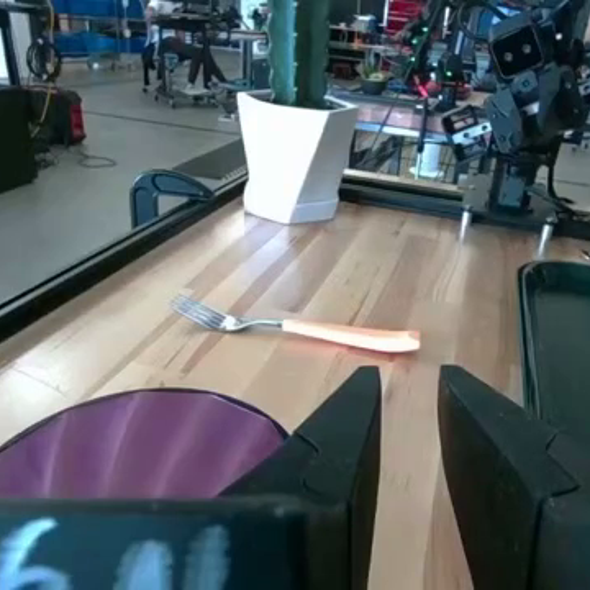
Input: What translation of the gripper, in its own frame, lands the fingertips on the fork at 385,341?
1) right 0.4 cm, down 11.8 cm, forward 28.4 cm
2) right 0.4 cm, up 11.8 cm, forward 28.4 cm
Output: 1
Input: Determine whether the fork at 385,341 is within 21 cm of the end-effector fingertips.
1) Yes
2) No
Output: 2
